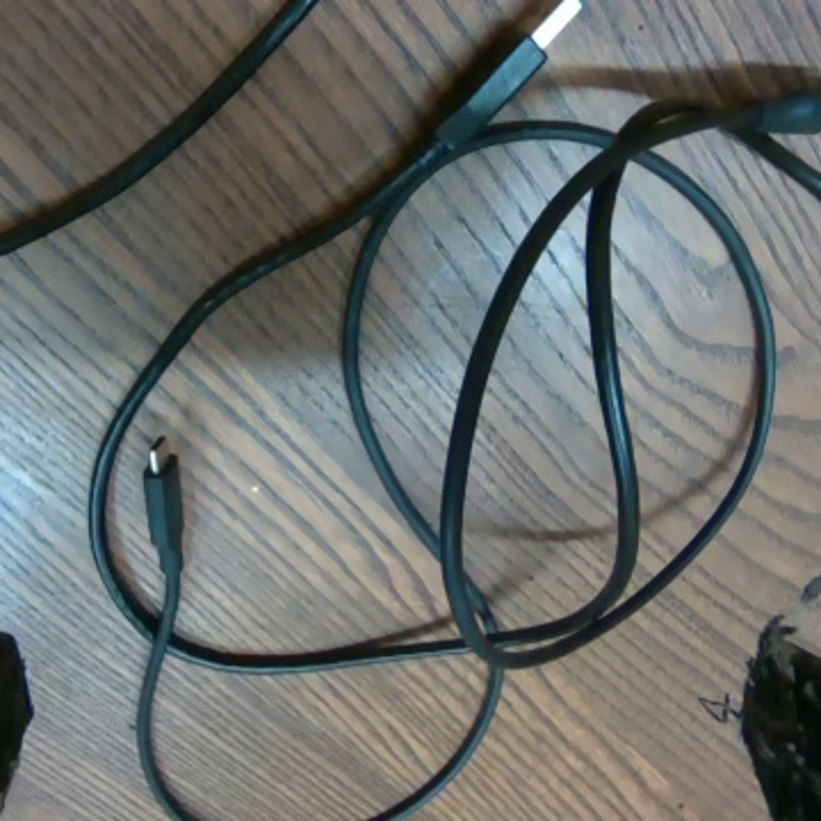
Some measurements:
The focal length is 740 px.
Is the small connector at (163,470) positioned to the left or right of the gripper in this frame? left
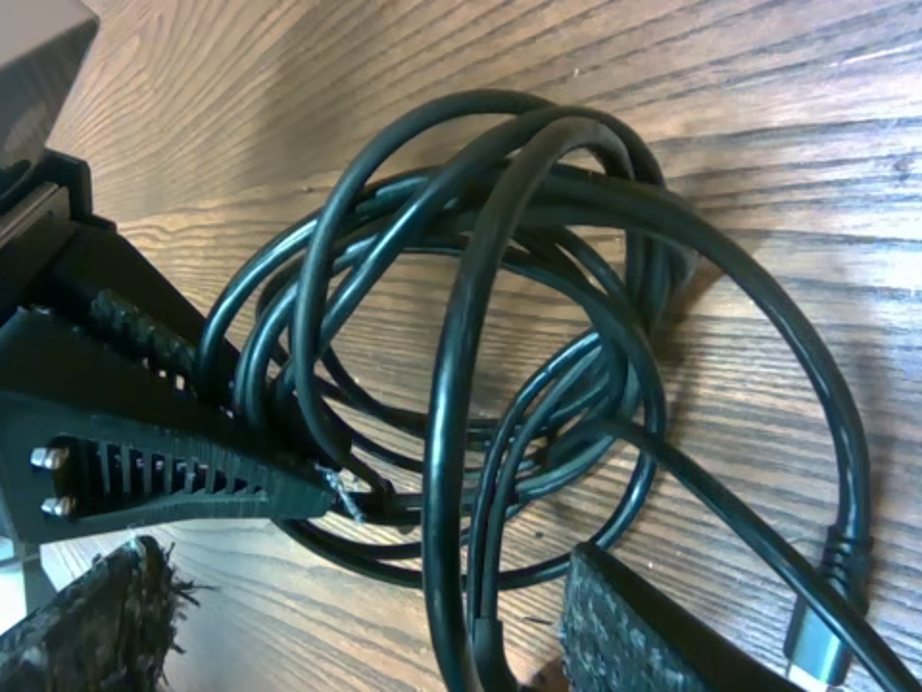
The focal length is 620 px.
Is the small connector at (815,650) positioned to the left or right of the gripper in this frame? right
